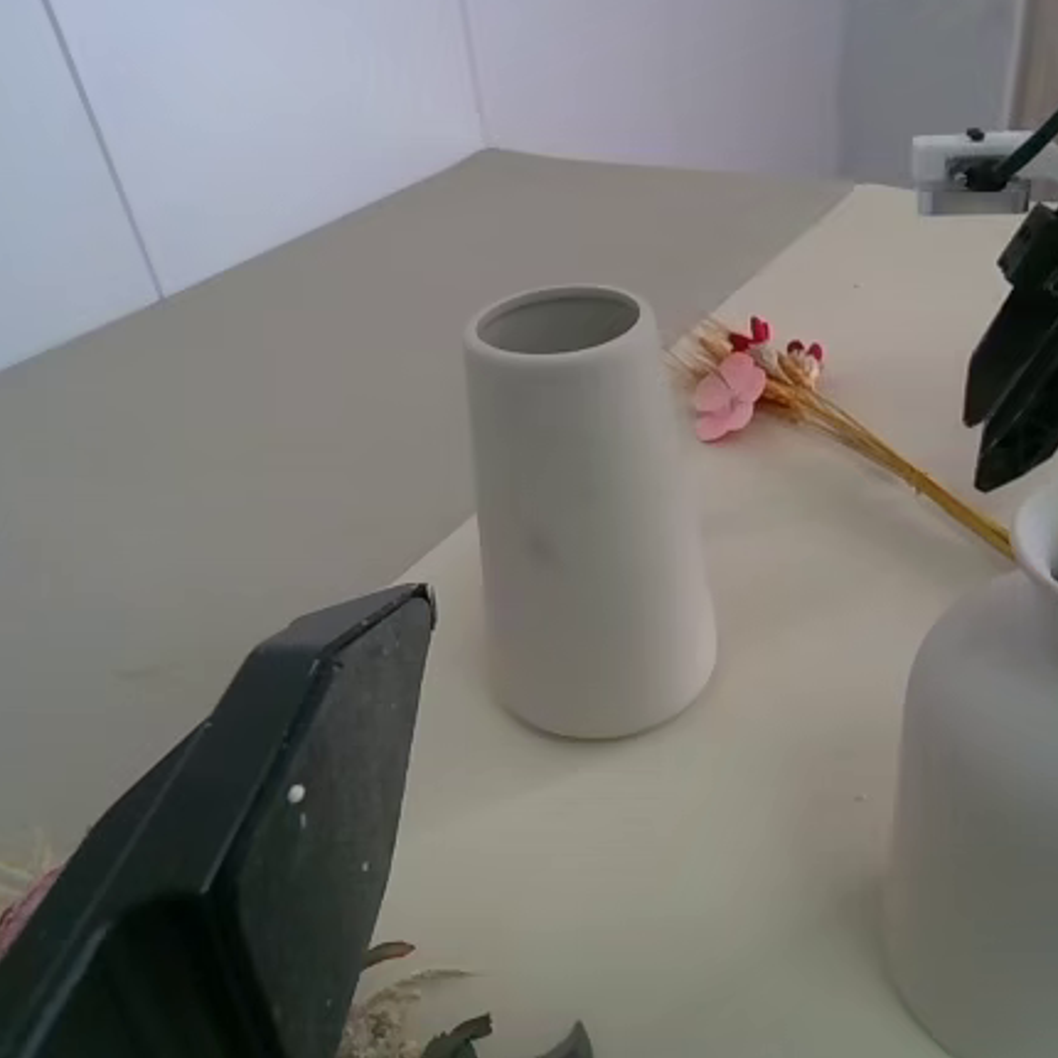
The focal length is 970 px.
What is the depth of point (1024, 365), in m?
0.374
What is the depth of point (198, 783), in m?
0.063
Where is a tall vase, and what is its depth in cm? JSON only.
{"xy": [594, 572], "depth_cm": 30.0}
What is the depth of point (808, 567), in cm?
40.5
